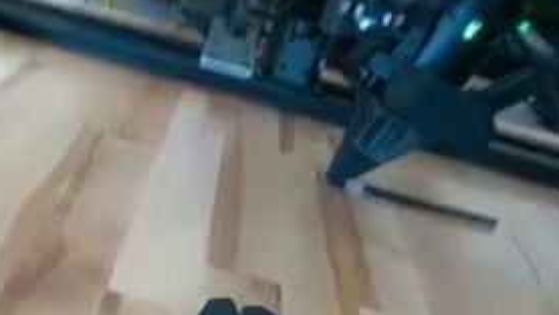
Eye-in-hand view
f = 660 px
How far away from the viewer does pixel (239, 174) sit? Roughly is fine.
455 mm.
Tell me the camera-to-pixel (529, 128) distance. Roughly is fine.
716 mm.
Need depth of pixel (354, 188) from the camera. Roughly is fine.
494 mm.
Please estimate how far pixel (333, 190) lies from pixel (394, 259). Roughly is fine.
81 mm.
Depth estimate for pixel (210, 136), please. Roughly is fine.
498 mm.
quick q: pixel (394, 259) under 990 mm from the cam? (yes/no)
Yes.
